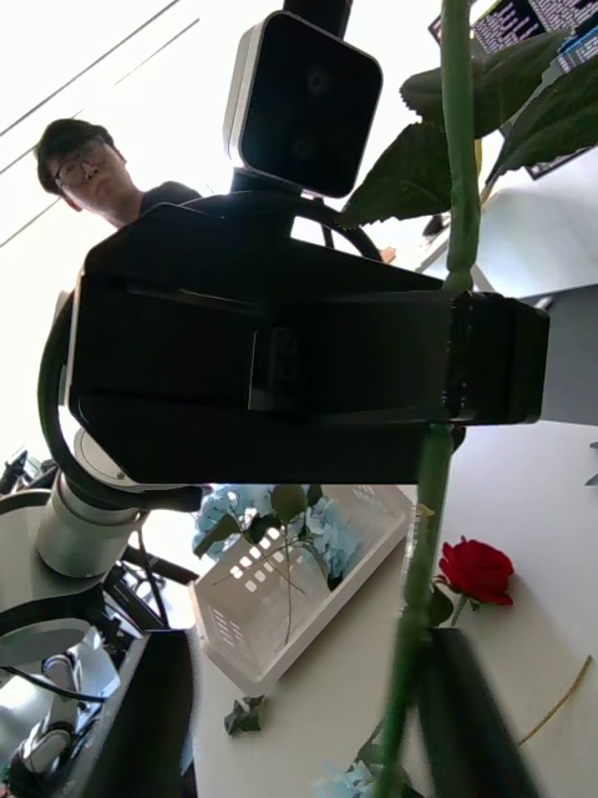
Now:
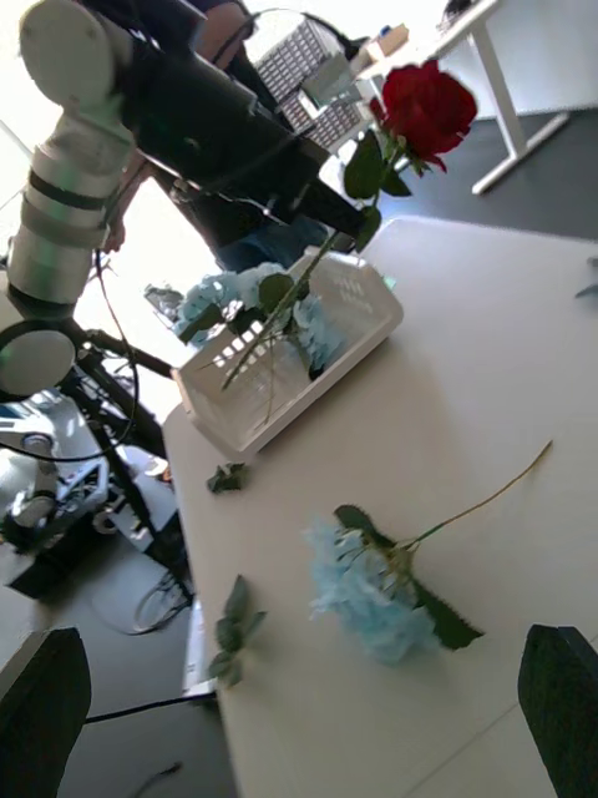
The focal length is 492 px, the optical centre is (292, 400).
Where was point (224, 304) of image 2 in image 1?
[239, 513]
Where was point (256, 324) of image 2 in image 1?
[271, 531]
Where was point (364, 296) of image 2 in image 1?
[375, 496]
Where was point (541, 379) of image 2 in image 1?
[570, 582]
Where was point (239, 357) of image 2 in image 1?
[256, 567]
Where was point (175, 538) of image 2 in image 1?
hidden
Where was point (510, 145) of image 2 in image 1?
hidden
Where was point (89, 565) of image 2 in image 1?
out of view
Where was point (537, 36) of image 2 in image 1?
[506, 244]
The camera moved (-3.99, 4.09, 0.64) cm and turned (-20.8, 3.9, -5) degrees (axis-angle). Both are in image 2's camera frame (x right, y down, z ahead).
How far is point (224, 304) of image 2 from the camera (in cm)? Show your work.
Same point in image 1: (239, 513)
Lens distortion: small
Without the rotation = (239, 513) rotated by (20.8, -3.9, 5) degrees = (204, 326)
Disparity in y = 326 − 304 = 22 px
Pixels from centre = 326 − 400 = -74 px
Depth = (focal length × move down − pixels from centre × move ahead) ÷ disparity = (492 × 4.09 − (-74) × 0.64) ÷ 22 = (2012.28 − (-47.36)) ÷ 22 = 2059.64 ÷ 22 = 93.6 cm
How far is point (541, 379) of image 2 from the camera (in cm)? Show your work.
Same point in image 1: (570, 582)
Lens distortion: small
Without the rotation = (570, 582) rotated by (20.8, -3.9, 5) degrees = (503, 413)
Disparity in x = 503 − 541 = -38 px
Pixels from centre = 503 − 292 = 211 px
Depth = (focal length × move right − pixels from centre × move ahead) ÷ disparity = (492 × (-3.99) − 211 × 0.64) ÷ (-38) = (-1963.08 − 135.04) ÷ (-38) = -2098.12 ÷ (-38) = 55.2 cm
